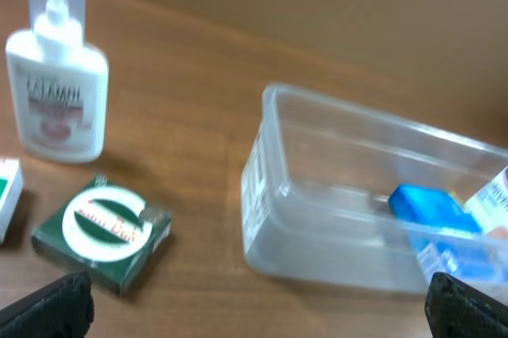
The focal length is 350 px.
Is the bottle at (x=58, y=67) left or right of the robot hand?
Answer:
Going by the photo, left.
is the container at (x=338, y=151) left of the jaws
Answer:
no
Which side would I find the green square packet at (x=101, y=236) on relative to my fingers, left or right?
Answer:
I'd say left.
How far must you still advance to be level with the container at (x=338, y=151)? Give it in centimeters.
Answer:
Around 24.8 cm to go.
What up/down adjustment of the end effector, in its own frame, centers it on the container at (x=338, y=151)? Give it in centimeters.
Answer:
You'd move 6.7 cm down.
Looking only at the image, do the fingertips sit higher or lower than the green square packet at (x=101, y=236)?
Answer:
In the image, the fingertips appear lower than the green square packet at (x=101, y=236).
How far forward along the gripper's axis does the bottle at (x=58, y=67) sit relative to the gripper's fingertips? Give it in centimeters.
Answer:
Approx. 15.8 cm.
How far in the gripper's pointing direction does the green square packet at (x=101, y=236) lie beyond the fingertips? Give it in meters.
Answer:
About 0.110 m.
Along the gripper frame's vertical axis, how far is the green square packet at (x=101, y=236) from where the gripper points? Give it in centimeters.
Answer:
Move the gripper 6.7 cm down.
